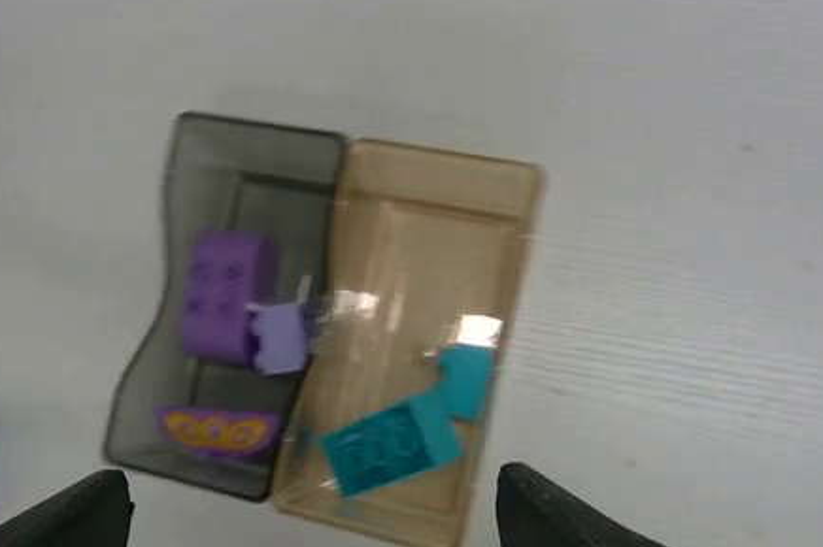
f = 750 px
### Check the length of the purple lego brick at (x=235, y=266).
Roughly 6.0 cm

### Does a 1 cm opening suffice to grasp the purple lego brick at (x=235, y=266) across its width?
No

